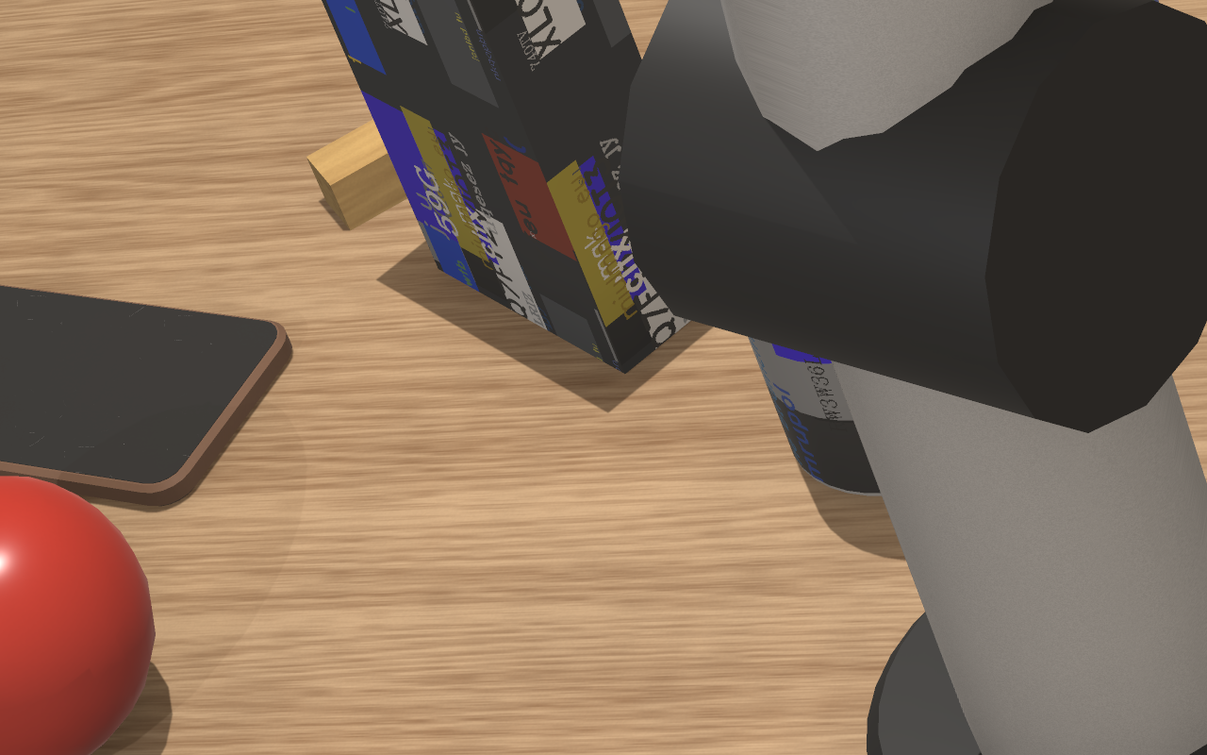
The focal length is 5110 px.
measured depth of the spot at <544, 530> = 1.33 m
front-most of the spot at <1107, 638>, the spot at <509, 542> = The spot at <1107, 638>
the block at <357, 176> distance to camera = 1.45 m
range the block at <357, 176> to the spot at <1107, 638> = 0.39 m
